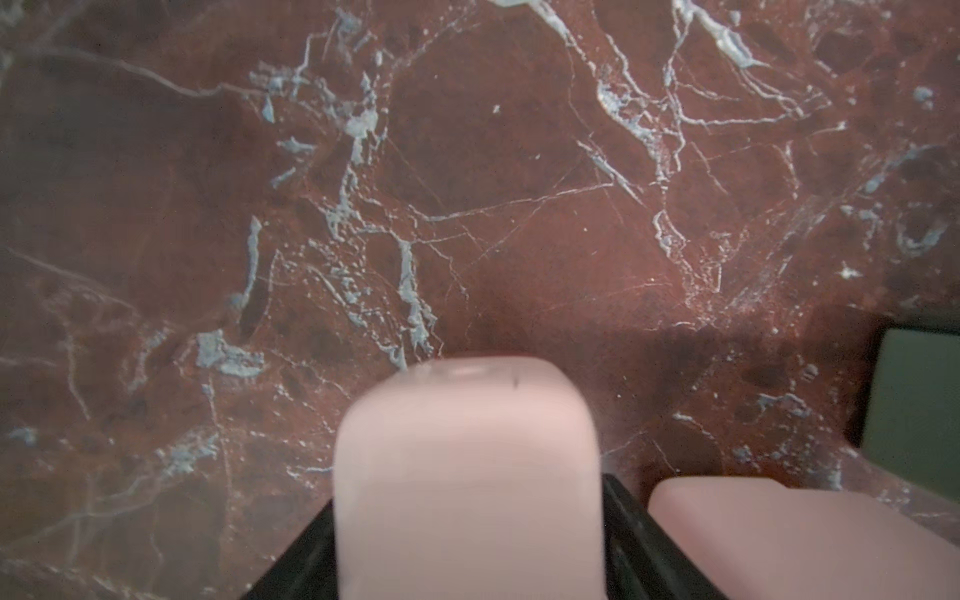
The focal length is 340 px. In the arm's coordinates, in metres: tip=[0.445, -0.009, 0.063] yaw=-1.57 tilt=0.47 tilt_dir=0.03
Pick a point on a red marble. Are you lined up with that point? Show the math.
Red marble: pixel (648, 192)
Going straight down, the gripper lands at: (481, 427)
Error right in the image ≈ 0.067 m
Error up in the image ≈ 0.089 m
Image right, in the arm's axes = (cos(yaw), sin(yaw)) = (cos(-1.57), sin(-1.57)) = (0.001, -1.000)
Image up, in the arm's axes = (-sin(yaw), cos(yaw)) = (1.000, 0.001)
Move = error right · image right + error up · image up = 0.067 · (0.001, -1.000) + 0.089 · (1.000, 0.001) = (0.089, -0.067) m
Target = tip + move = (0.445, -0.009) + (0.089, -0.067) = (0.534, -0.076) m
Distance to move = √(0.089² + (-0.067)²) = 0.111 m
Lined up (within 0.02 m)? 0.111 ≥ 0.02, so no
